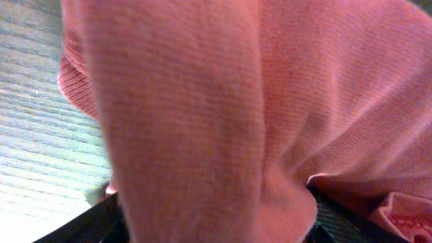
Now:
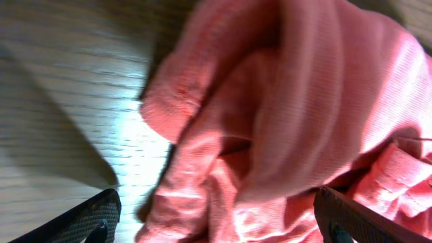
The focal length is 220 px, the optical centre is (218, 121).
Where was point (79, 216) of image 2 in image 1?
on the gripper
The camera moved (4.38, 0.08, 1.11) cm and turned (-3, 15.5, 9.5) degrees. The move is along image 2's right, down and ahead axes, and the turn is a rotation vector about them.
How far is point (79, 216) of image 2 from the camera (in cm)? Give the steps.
In image 1: it moves with the camera, so can't triangulate
Depth: about 6.7 cm
